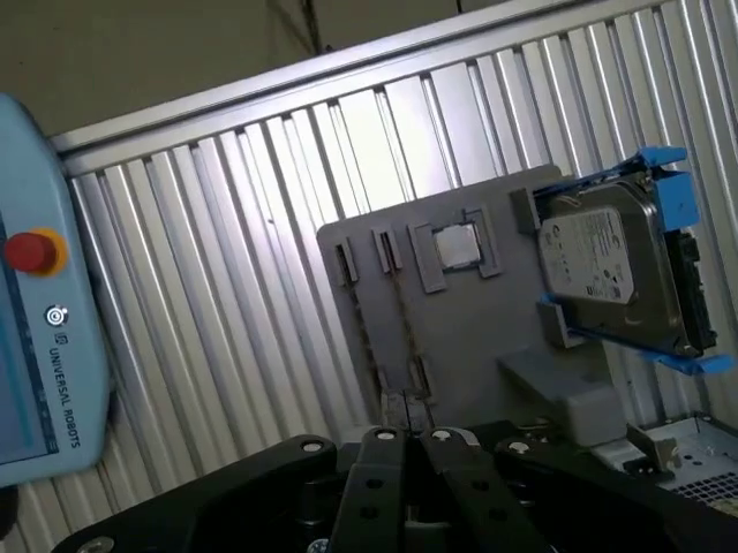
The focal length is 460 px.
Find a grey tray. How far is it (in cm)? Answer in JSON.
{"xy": [462, 334], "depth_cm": 37.5}
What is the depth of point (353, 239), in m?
0.368
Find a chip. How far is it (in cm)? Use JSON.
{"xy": [458, 244], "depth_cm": 36.3}
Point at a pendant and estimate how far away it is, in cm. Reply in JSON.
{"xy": [34, 347], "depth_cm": 34.6}
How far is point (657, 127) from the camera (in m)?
0.376
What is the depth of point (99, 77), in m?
1.081
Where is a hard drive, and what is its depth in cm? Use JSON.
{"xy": [605, 271], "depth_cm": 27.9}
